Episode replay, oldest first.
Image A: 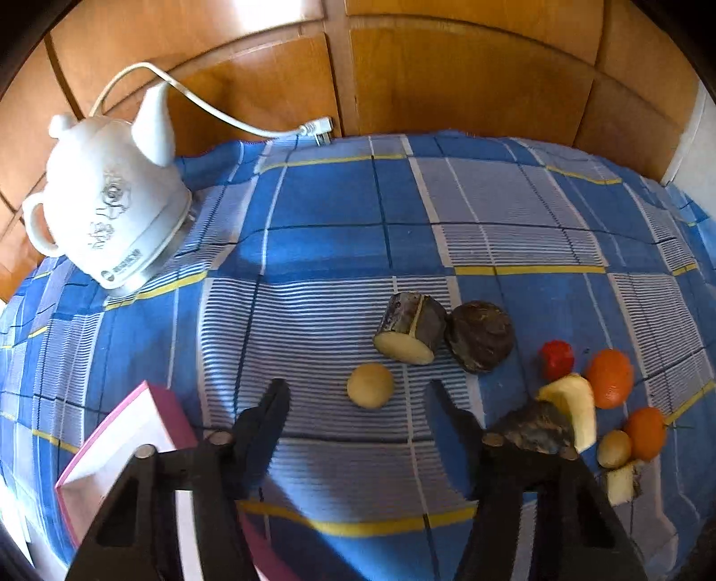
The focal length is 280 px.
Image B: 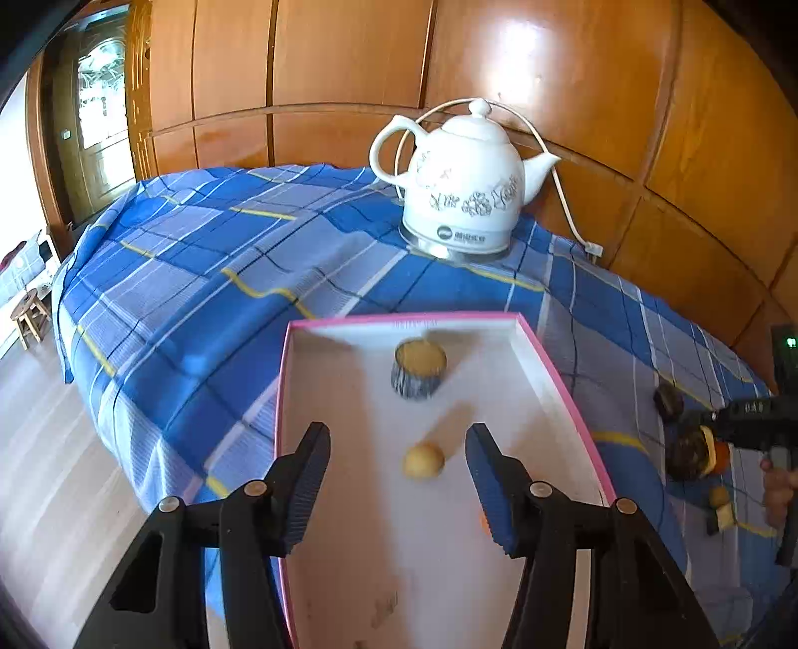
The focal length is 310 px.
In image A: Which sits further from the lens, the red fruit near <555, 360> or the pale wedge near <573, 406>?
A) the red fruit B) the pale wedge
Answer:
A) the red fruit
